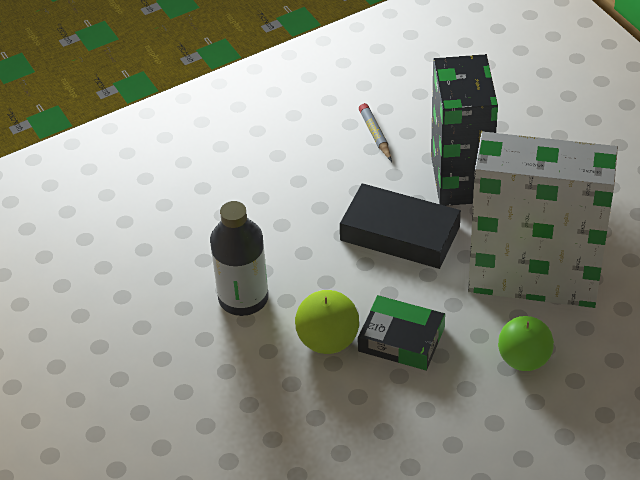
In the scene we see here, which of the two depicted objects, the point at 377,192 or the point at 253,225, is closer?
the point at 253,225

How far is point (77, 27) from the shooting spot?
3266 millimetres

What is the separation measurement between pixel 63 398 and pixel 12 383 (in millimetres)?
67

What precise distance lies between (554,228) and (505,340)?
0.14 metres

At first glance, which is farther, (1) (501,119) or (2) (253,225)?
(1) (501,119)

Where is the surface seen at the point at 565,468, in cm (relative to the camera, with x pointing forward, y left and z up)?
(163.2, -26.8, -25.0)

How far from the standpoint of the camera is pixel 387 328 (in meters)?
1.74

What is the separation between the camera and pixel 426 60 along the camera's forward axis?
208.7cm

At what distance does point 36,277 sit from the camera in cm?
184.7

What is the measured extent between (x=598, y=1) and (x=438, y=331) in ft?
2.34

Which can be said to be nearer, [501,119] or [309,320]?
[309,320]

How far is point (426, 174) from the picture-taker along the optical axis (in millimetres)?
1939

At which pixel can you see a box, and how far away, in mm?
(401, 332), 1731 mm

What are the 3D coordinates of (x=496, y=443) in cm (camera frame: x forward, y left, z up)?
(165.8, -19.6, -22.6)

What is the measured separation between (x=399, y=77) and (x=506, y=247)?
422mm

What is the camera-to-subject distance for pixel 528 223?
1693mm

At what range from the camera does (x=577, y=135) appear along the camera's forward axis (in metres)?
1.98

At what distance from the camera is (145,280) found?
1837 millimetres
